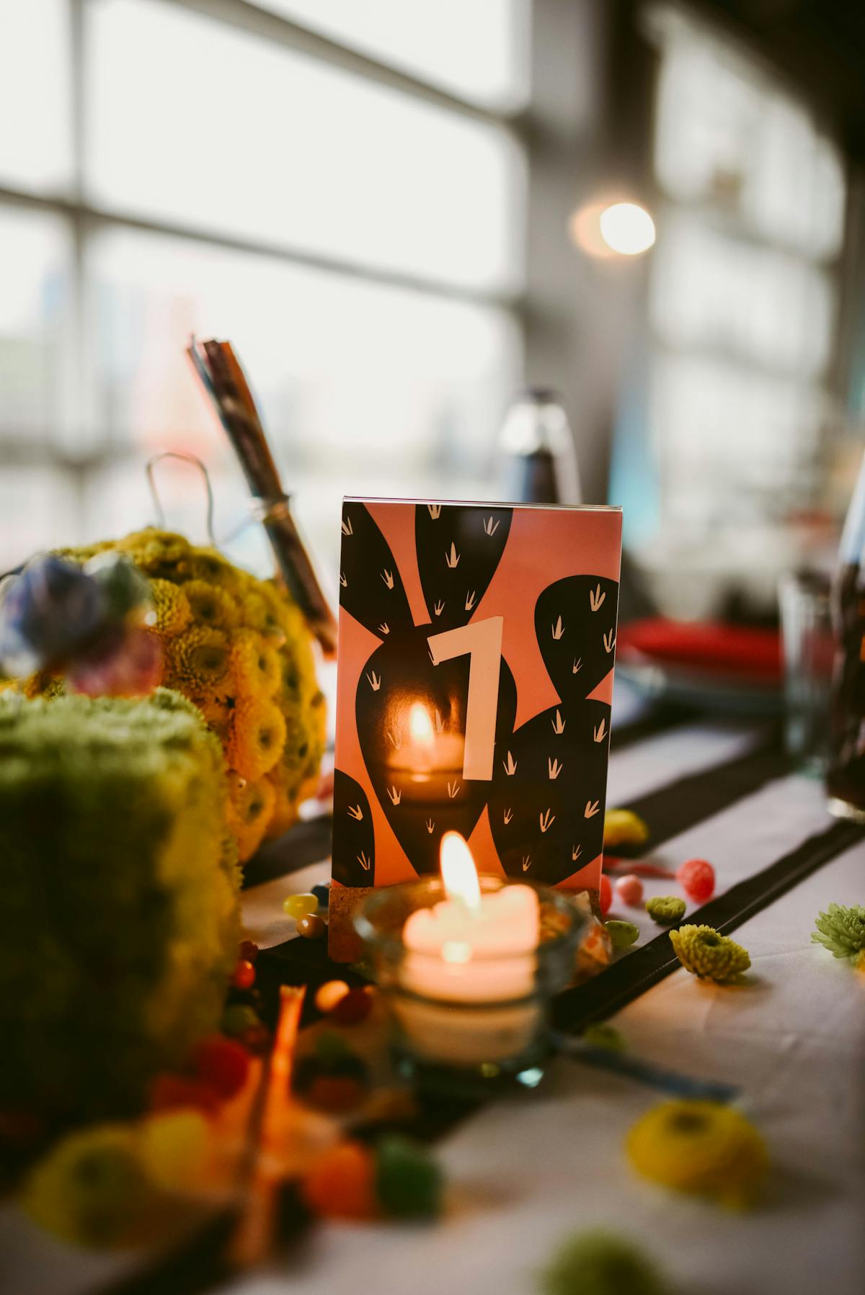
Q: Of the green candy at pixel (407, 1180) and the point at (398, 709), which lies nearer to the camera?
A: the green candy at pixel (407, 1180)
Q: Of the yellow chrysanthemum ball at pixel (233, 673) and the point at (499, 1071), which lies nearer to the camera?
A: the point at (499, 1071)
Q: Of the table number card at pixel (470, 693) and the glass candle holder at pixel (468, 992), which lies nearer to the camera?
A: the glass candle holder
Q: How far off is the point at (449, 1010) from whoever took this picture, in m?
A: 0.411 meters
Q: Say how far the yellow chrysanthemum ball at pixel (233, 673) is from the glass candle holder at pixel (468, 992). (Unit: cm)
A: 18.5 centimeters
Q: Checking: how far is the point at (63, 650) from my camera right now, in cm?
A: 41.8 centimeters
